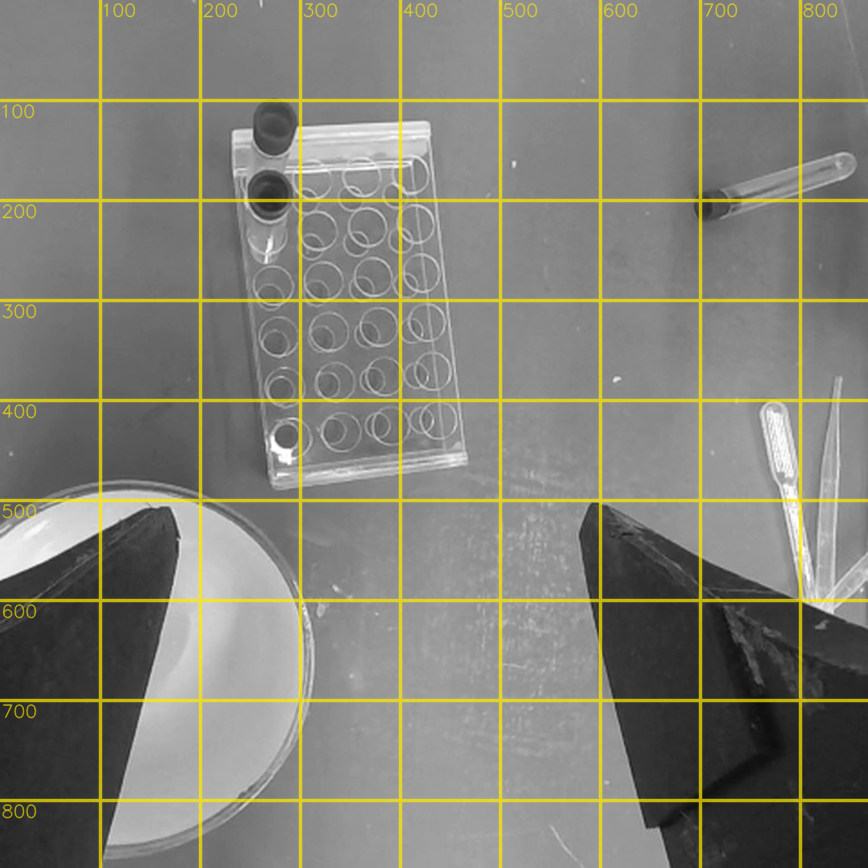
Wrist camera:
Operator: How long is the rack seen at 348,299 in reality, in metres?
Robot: 0.139 m
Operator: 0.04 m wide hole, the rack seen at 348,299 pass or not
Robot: no
